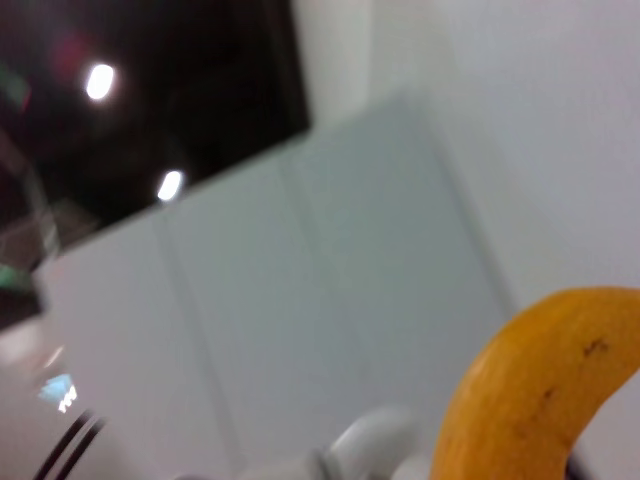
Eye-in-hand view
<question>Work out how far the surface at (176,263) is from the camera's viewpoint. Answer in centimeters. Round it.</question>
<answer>I'd estimate 138 centimeters.</answer>
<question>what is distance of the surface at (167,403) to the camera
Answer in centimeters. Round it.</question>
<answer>Maybe 131 centimeters.</answer>
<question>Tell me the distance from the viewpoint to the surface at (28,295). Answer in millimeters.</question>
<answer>Roughly 5453 millimeters from the viewpoint.</answer>
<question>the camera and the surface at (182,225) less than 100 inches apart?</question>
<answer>yes</answer>
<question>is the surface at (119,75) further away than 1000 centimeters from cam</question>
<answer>no</answer>
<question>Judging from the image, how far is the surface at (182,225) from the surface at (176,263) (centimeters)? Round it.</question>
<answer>Somewhere around 9 centimeters.</answer>
